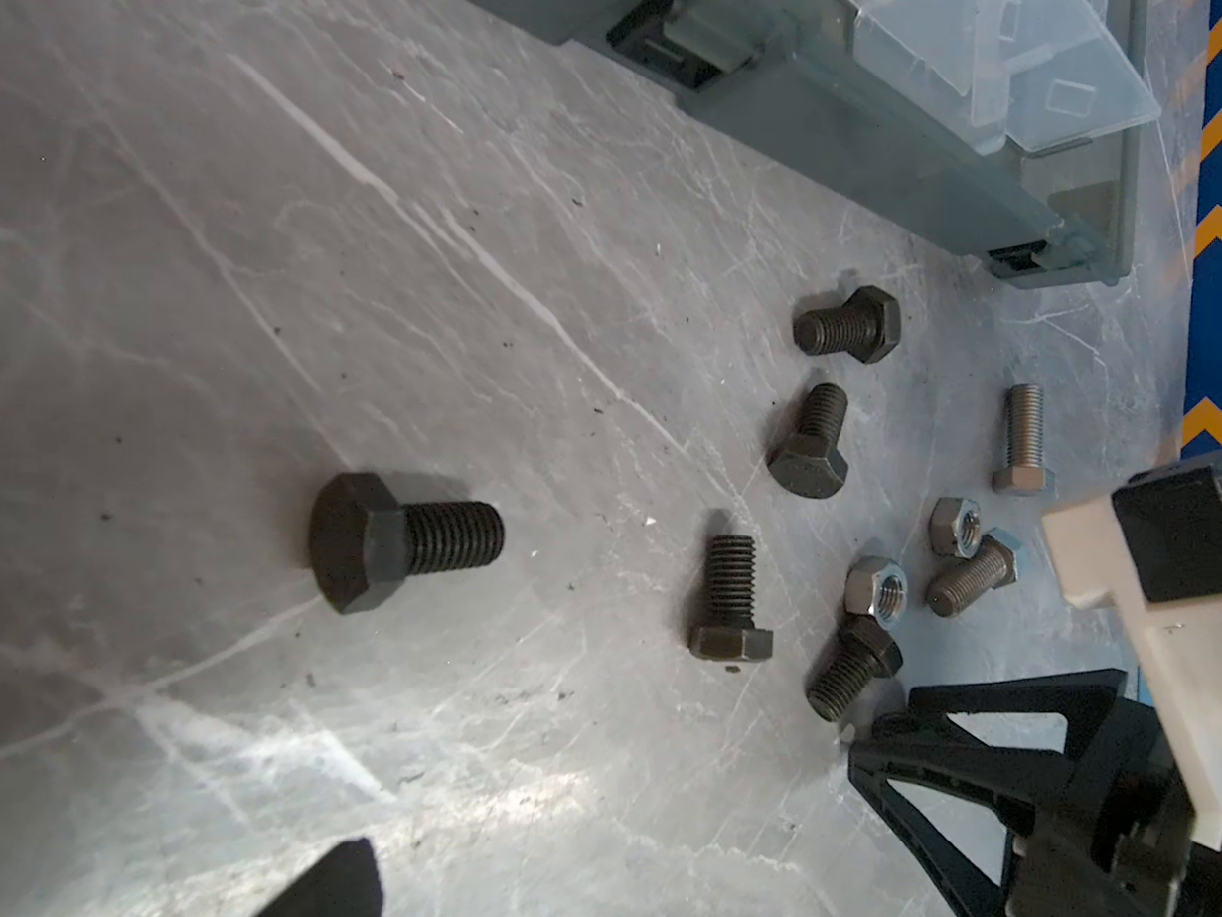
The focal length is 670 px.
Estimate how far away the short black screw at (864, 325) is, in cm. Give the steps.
Real size ≈ 3.5 cm
Endpoints: (806, 353), (899, 310)
Size in the image = √((899 − 806)² + (353 − 310)²) = 102 px
Distance = focal length × real size ÷ size in the image = 670 × 3.5 ÷ 102 = 23.0 cm
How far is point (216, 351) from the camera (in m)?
0.12
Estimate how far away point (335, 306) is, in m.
0.13
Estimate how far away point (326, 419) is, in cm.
13.1
